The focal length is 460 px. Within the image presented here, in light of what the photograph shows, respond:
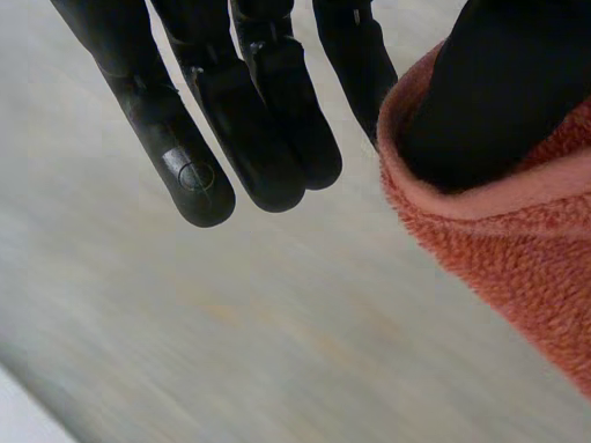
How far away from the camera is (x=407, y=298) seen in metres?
0.448

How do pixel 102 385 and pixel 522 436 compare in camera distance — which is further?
pixel 102 385

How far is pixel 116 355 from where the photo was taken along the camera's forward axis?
512mm

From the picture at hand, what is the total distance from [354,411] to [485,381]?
0.131 metres

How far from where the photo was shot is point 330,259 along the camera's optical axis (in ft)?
1.532

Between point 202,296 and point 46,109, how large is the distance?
0.969ft

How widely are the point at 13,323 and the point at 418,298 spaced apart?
1.508 feet

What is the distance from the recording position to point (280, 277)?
1.568 feet

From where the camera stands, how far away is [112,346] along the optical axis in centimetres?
51.4

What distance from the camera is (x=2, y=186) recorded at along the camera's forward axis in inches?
22.04

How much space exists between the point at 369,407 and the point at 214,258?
0.726ft

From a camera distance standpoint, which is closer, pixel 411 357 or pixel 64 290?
pixel 411 357

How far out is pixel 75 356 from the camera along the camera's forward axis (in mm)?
523

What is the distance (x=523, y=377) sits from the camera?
0.420m

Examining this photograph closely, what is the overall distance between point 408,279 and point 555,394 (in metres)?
0.173

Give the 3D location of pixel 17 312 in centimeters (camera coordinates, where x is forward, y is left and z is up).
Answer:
(54.3, 32.0, -10.6)

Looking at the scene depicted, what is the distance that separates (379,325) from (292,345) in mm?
93

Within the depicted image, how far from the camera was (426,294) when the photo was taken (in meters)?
0.444

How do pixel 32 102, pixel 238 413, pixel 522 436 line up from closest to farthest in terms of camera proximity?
pixel 522 436 < pixel 238 413 < pixel 32 102

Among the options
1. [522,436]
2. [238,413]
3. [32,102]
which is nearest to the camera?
[522,436]

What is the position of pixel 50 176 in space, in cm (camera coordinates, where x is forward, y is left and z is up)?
(54.6, 28.5, 5.3)

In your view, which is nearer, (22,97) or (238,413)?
(238,413)

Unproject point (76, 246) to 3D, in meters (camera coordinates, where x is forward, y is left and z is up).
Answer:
(0.532, 0.248, -0.029)
